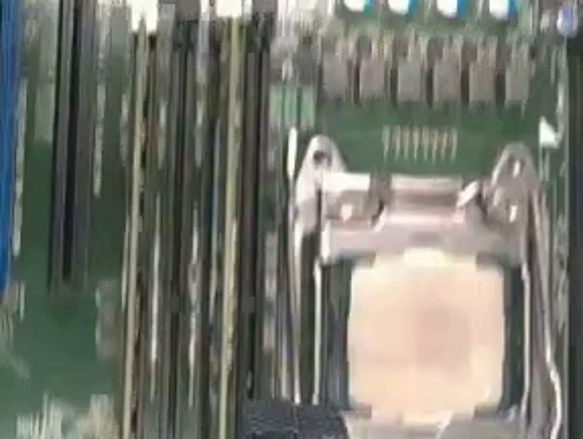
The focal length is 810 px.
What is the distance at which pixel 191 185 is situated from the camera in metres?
0.21

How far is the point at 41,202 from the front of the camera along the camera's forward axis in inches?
8.28

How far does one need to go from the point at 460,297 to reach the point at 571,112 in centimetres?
6.3

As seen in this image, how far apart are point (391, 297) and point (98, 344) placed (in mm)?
79

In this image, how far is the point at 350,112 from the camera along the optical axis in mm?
223

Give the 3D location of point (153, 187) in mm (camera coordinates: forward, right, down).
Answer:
(214, -37, -9)

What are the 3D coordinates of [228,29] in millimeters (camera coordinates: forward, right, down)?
(211, -17, -51)

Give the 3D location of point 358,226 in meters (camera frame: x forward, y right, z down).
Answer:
(0.221, 0.018, 0.002)

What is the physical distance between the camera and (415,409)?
22.4 centimetres

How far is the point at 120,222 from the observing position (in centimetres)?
21.4

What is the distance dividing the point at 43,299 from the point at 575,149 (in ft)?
0.50

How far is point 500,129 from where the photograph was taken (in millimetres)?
231

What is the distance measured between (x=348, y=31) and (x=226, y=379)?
10.0cm

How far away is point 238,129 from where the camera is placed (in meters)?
0.22

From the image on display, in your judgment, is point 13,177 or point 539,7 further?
point 539,7

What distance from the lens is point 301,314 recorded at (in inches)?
8.69

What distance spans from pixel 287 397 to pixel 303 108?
0.08 m

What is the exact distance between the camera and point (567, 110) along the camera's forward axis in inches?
9.23

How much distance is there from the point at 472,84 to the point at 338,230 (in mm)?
55
